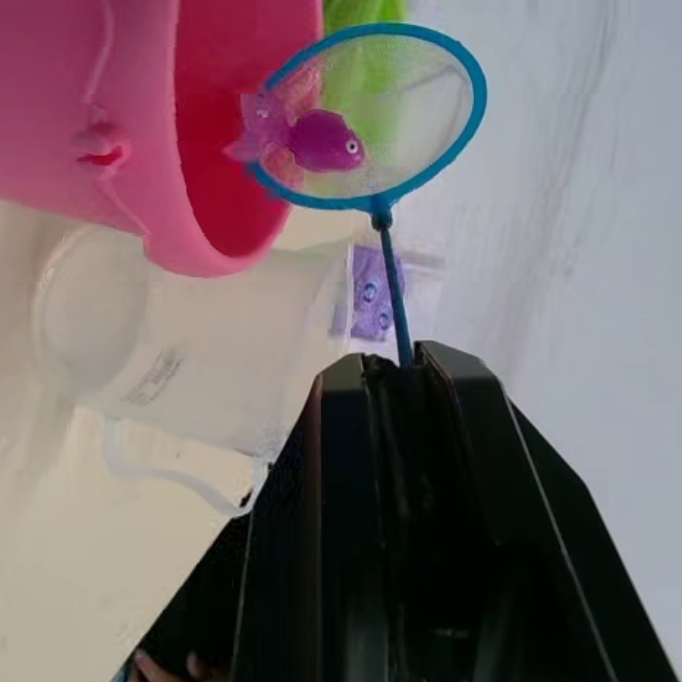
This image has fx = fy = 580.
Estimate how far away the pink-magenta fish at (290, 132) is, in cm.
17.1
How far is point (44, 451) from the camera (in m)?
0.227
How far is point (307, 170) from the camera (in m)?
0.171
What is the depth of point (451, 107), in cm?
17.5
